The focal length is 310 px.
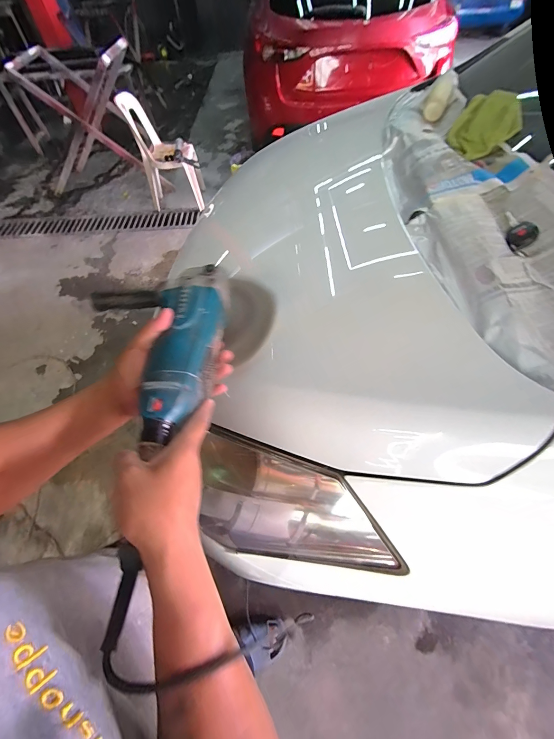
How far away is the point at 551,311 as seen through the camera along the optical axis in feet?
1.44

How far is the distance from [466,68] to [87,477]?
2.20 meters

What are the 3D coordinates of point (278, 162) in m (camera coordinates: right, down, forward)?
(0.008, -0.937, 1.397)

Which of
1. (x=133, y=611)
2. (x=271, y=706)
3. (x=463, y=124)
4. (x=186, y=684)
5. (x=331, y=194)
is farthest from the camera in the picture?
(x=331, y=194)

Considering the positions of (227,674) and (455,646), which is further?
(455,646)

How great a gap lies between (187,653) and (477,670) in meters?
1.32

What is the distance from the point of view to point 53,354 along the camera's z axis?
6.313 ft

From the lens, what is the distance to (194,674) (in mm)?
217

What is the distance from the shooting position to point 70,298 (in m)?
2.17

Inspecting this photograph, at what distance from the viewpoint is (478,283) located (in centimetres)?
47.0

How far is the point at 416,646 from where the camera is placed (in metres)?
1.05

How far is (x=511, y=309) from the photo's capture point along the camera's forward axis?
1.443 feet

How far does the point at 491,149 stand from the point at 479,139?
35 millimetres

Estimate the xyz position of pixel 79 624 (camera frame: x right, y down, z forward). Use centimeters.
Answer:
(-17.3, 22.3, 27.0)

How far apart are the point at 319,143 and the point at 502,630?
2.09 metres

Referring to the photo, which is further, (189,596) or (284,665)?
(284,665)

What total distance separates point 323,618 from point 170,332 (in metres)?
1.19

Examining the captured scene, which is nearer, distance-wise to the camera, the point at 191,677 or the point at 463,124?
the point at 191,677

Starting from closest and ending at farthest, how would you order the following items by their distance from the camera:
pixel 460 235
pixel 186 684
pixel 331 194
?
pixel 186 684 < pixel 460 235 < pixel 331 194

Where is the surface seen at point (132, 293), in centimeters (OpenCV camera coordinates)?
(-23.1, -12.2, 49.2)

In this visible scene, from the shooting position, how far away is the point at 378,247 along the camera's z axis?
5.815 feet

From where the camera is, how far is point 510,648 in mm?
1053

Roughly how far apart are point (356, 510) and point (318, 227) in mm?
1574
